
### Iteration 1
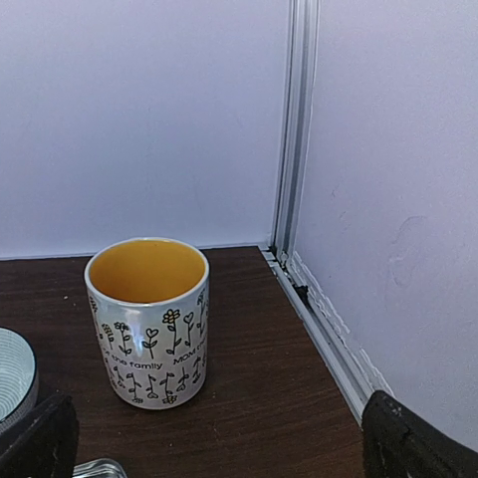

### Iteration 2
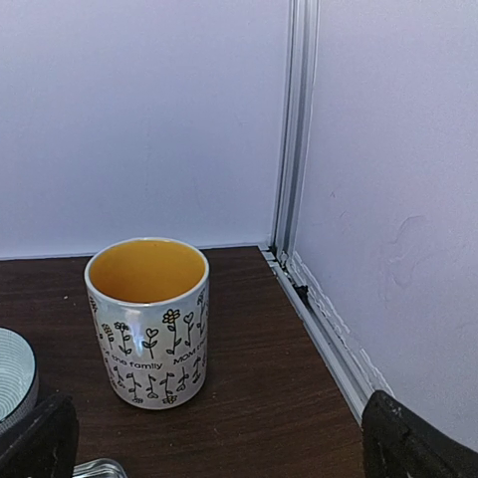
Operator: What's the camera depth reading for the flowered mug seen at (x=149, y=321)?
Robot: The camera is 20.3 centimeters from the flowered mug seen at (x=149, y=321).
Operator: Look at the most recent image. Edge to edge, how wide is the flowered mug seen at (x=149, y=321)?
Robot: Somewhere near 8.1 centimeters.
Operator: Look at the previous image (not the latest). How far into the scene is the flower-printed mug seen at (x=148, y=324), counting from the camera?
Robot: Close to 20.3 centimeters.
